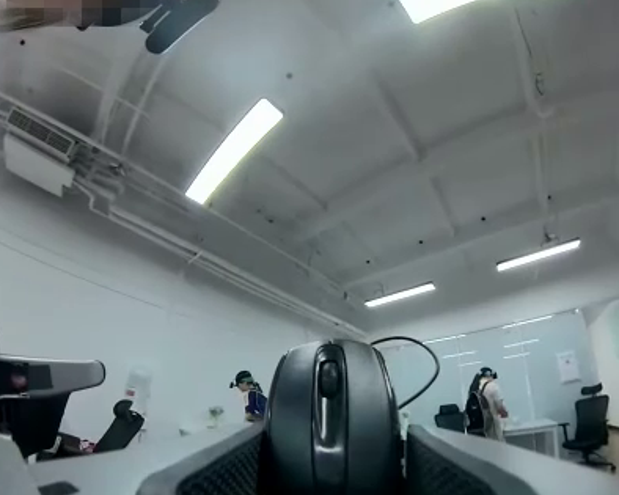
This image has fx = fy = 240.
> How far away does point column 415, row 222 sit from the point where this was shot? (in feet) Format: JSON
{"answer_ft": 12.0}
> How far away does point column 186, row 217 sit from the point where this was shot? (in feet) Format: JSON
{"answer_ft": 10.9}
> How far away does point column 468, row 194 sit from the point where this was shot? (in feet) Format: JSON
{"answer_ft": 10.0}
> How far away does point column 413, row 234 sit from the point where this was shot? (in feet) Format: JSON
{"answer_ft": 12.8}
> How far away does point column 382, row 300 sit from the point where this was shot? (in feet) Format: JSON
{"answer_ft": 12.5}
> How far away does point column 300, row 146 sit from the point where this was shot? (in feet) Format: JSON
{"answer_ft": 9.6}
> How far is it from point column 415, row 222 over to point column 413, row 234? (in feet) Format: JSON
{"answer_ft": 1.0}
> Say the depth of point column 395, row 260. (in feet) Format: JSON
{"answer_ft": 14.0}
